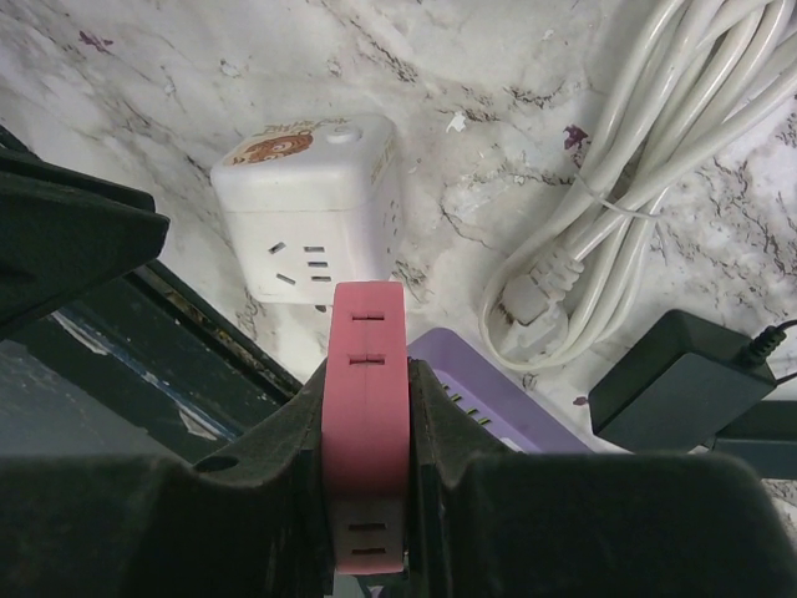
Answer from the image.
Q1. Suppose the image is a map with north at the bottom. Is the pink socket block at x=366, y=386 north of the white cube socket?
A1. Yes.

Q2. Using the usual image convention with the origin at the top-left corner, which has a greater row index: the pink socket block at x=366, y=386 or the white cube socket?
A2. The pink socket block.

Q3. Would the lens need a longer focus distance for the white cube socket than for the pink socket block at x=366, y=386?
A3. Yes.

